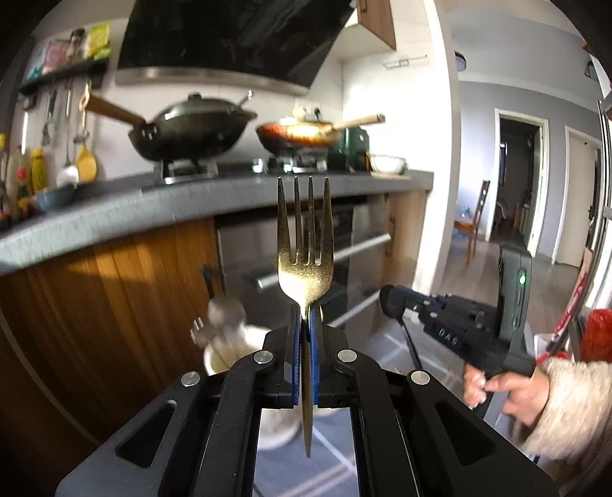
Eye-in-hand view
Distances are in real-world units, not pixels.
How much distance lies between point <386, 208> and point <139, 328>, point to point?
0.782 m.

Nearer to camera: point <139, 328>, or point <386, 208>?
Point <139, 328>.

What's the distance to point <227, 287> from the camera position?
0.438 m.

Calculate the distance from point <347, 116> to point <472, 388>.
1.449 m.

How far apart are point <413, 383> and point <227, 287> in real space, point to point?
0.419 m.

What depth does the camera see point <472, 388> at?
0.166 m.

Are the camera and point <120, 314> less than 0.66 m apart? (Y/N)
Y.

I want to know how far point <413, 383> is from the camera.
0.064 m.

